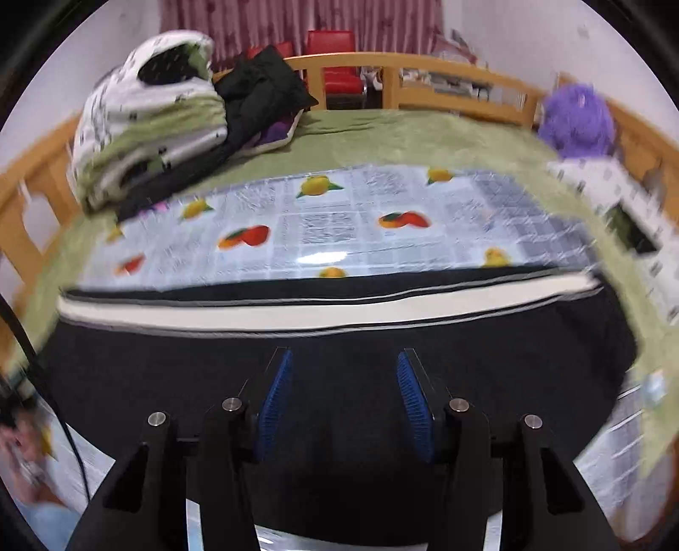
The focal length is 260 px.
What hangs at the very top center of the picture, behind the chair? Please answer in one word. Curtains
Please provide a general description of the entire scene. A pair of black gripper fingers with blue inner pads extends over a bed, on which a dark piece of fabric with a white stripe lies on a fruit-print sheet. Bundled bedding and a dark padded item are piled at the upper left, and a purple plush item rests at the upper right. A wooden bed frame surrounds the area, with a red chair and patterned curtains in the background.
What's the distance from my viewpoint to the wooden bed rail @ (424, 85)? Approximately 1.192 m
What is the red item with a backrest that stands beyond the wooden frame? A red chair
Depth estimate for the fruit-print mat @ (322, 224), please. Approximately 0.385 m
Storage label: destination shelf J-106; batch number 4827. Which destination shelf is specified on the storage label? The specified destination shelf is J-106.
